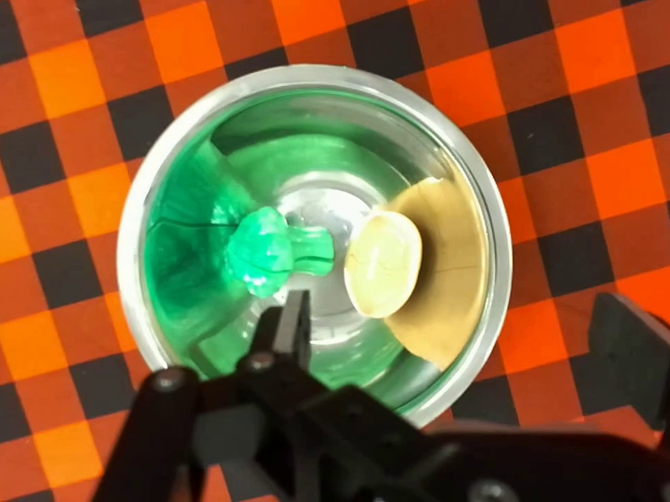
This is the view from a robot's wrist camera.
how far away is the green broccoli at column 278, row 252 from the surface at column 285, row 409
A. 20.7 cm B. 12.3 cm
Answer: A
Which is further off, the green broccoli at column 278, row 252 or the surface at column 56, row 318?
A. the green broccoli at column 278, row 252 B. the surface at column 56, row 318
Answer: B
Depth to the surface at column 377, row 84, please.
A. 6.0 cm B. 49.5 cm C. 24.5 cm D. 12.1 cm
Answer: C
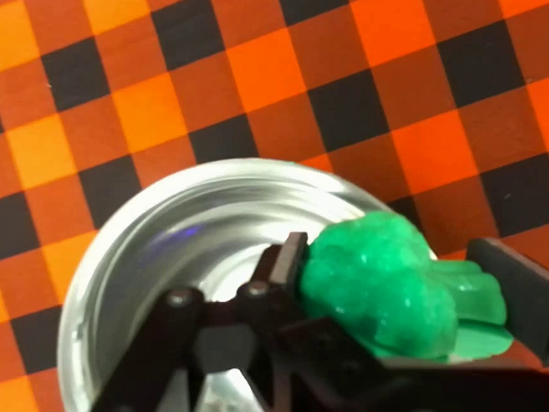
how far away is the broccoli at column 382, row 284 from the surface at column 505, row 63
A. 94.9 cm B. 20.4 cm C. 9.5 cm D. 44.1 cm
Answer: B
Which is further off, the surface at column 274, row 249 or the surface at column 359, row 176?
A. the surface at column 359, row 176 B. the surface at column 274, row 249
Answer: A
Depth to the broccoli at column 382, row 284, please.
A. 7.0 cm B. 3.5 cm C. 13.8 cm
Answer: C
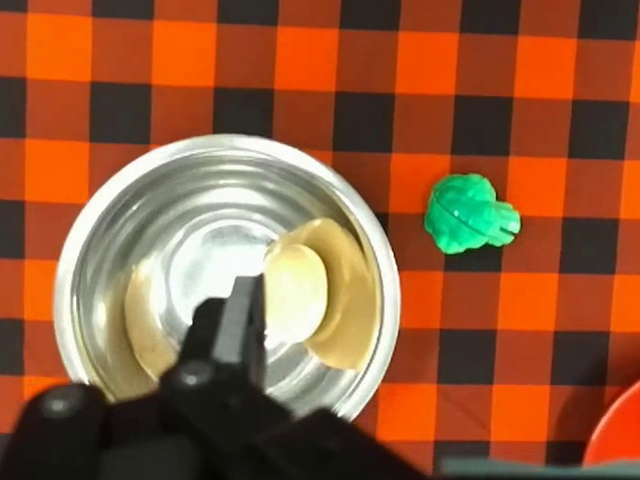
how far away is the basin at column 224, row 145 from the broccoli at column 470, row 213
A. 8.2 cm B. 4.2 cm C. 32.2 cm D. 16.3 cm
Answer: D
Depth to the broccoli at column 470, row 213, please.
A. 47.2 cm B. 31.1 cm C. 13.5 cm D. 20.5 cm
Answer: A
